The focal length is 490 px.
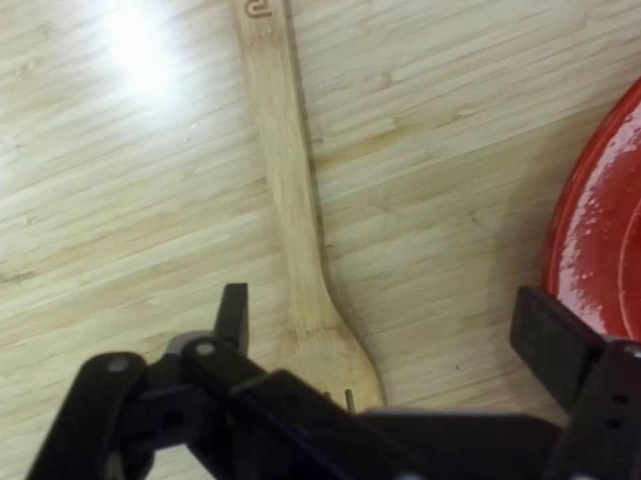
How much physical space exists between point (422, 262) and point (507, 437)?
0.172m

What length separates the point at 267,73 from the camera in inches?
8.96

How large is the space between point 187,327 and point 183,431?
160 mm

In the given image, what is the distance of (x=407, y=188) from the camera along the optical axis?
25.1 centimetres

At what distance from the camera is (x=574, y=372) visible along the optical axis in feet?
0.434

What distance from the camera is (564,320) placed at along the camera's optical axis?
137 millimetres

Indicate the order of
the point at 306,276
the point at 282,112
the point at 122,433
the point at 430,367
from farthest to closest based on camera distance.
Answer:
the point at 430,367, the point at 306,276, the point at 282,112, the point at 122,433

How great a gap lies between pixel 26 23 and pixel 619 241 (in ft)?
1.008

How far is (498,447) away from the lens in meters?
0.089

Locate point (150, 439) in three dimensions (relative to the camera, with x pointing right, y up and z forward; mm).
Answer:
(-39, -46, 111)

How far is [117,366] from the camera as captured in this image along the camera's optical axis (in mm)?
103

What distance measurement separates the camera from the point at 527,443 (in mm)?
91

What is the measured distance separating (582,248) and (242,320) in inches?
7.22

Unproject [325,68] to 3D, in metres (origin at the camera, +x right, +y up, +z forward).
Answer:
(0.002, 0.083, 0.236)

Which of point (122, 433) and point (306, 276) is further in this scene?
point (306, 276)

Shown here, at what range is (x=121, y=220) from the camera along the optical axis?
253mm

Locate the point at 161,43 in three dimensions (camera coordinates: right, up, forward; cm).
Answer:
(-7.7, 9.5, 23.2)

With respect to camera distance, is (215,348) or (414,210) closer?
(215,348)

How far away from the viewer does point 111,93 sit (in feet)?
0.779

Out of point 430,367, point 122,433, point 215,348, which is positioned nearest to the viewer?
point 122,433

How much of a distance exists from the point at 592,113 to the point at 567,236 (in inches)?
2.41

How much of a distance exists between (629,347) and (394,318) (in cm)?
15.1
